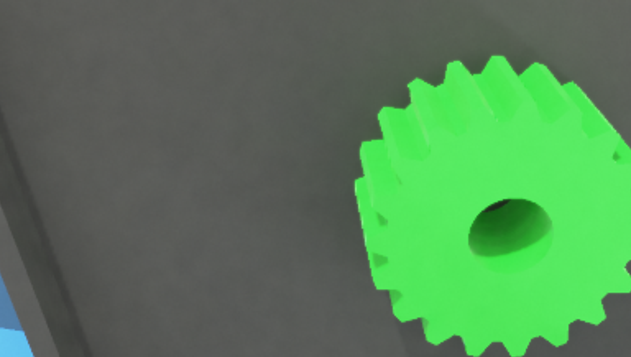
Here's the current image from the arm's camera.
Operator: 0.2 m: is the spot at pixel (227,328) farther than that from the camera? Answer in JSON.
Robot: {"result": false}
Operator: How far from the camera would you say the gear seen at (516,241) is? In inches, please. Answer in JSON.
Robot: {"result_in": 5.4}
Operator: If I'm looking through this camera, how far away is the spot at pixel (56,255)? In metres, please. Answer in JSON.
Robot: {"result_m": 0.145}
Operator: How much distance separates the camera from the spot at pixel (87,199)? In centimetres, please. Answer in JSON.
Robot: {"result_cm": 14.1}
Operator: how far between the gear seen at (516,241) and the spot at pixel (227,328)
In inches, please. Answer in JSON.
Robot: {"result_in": 1.8}
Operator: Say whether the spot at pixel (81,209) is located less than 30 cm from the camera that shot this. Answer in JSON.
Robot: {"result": true}
